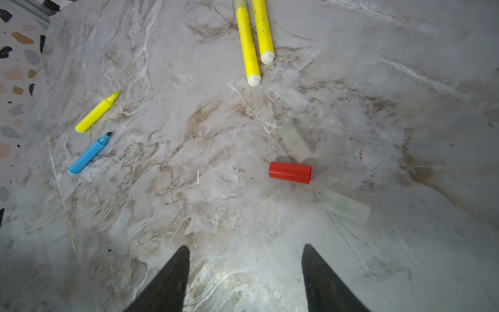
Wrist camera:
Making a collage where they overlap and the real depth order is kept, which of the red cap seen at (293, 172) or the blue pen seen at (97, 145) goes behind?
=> the blue pen
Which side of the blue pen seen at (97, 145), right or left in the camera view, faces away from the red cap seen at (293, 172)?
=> left
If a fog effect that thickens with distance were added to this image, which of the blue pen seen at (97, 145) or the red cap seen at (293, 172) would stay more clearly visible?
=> the red cap
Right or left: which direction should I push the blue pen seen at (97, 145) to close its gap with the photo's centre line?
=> right
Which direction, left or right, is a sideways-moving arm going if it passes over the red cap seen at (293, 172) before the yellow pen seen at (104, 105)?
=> left
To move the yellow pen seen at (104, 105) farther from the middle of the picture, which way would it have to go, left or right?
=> left
